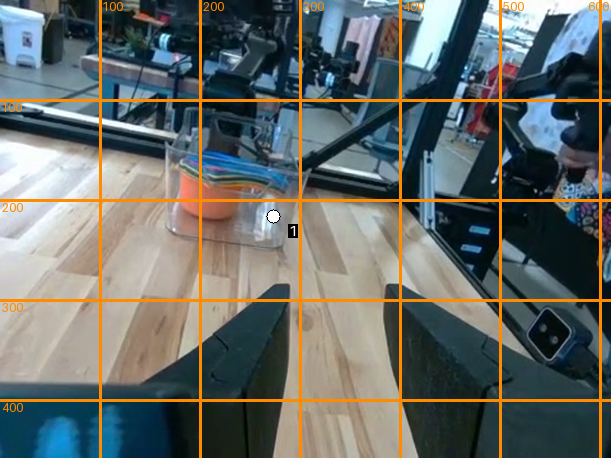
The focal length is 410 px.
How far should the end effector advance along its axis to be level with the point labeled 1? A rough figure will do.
Around 385mm.

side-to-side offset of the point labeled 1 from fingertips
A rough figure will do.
50mm left.

